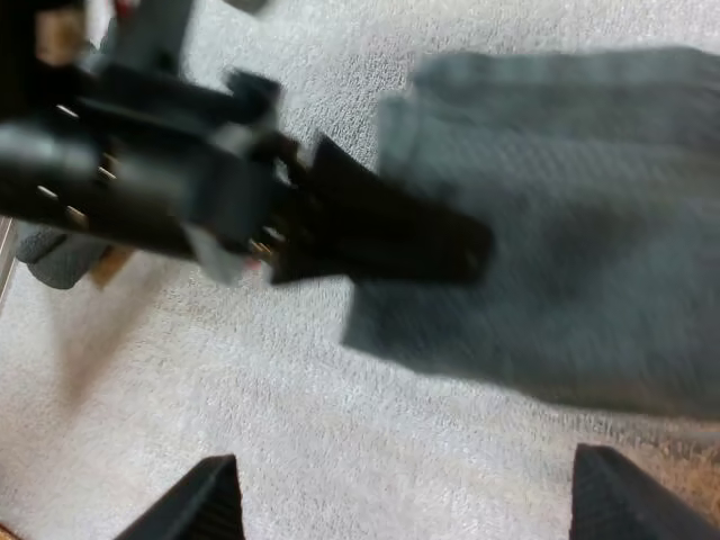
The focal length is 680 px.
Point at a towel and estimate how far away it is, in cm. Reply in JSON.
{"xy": [563, 259], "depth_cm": 31.3}
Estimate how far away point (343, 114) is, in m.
0.41
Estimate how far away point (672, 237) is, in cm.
28.9
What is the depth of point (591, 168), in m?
0.31
